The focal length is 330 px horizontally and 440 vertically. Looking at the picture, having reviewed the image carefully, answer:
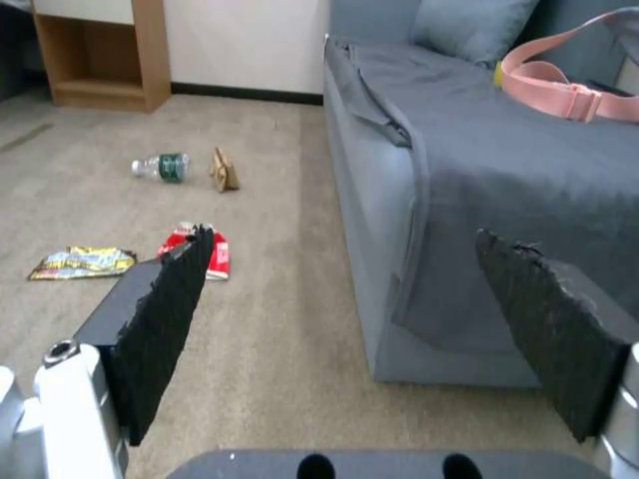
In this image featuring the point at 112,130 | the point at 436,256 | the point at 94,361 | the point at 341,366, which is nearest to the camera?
the point at 94,361

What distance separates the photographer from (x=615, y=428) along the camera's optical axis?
73 millimetres

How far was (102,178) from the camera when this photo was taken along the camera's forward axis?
97.4 centimetres

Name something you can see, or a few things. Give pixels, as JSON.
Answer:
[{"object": "wrappers", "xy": [219, 256]}]

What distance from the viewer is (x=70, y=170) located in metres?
0.988

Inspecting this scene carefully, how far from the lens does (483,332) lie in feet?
1.377

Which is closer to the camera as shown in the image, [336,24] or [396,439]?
[396,439]

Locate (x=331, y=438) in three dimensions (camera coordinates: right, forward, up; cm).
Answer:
(1.6, 47.0, -21.6)

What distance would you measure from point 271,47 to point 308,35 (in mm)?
198

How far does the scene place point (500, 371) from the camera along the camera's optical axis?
0.532 metres

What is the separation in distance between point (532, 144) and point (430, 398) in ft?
1.083

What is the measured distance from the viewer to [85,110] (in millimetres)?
1415

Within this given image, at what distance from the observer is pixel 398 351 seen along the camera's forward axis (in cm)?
50.1

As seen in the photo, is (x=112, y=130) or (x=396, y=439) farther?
(x=112, y=130)

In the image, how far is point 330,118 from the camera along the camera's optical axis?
115.8cm

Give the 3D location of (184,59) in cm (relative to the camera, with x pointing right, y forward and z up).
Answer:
(-71.1, 167.7, 71.2)

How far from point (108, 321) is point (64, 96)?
5.879 feet

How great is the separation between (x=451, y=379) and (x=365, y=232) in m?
0.237
